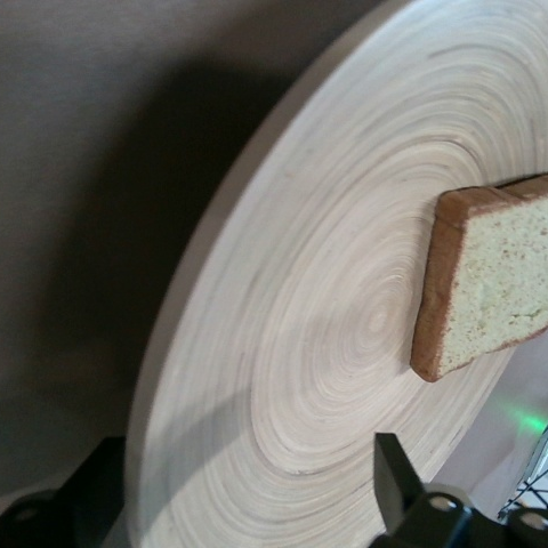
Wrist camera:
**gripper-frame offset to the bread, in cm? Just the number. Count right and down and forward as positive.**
[14.1, -7.1, 8.4]

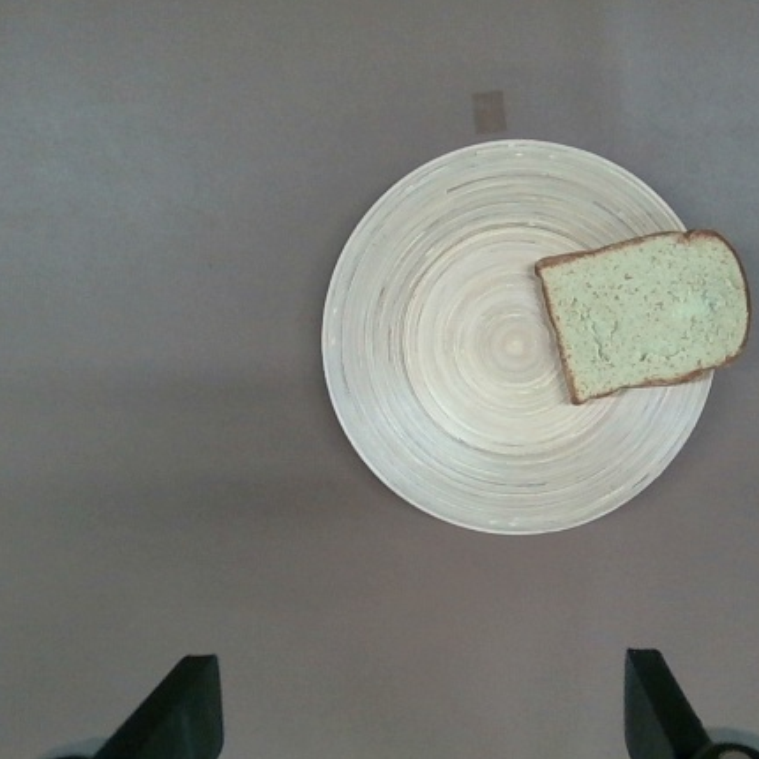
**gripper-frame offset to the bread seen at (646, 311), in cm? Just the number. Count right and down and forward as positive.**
[14.0, -10.2, 34.8]

